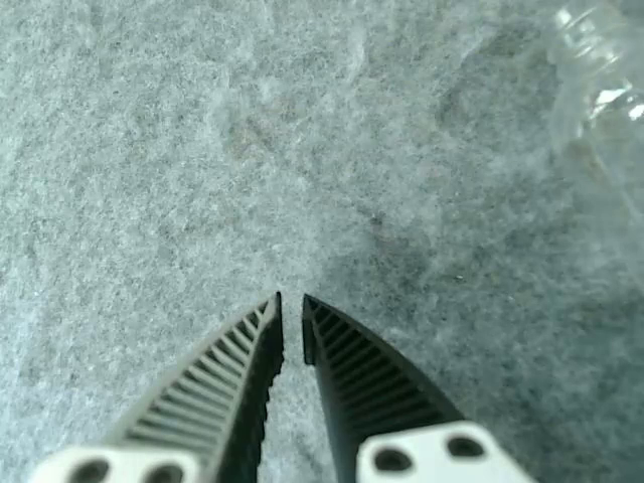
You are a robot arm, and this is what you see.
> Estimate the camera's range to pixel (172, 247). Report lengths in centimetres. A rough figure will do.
16
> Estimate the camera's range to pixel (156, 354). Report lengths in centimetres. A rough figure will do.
15
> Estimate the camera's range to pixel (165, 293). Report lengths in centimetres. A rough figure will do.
15
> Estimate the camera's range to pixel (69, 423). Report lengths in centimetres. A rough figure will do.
16
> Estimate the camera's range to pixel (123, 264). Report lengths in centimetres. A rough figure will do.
16
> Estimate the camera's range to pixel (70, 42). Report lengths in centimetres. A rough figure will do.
18
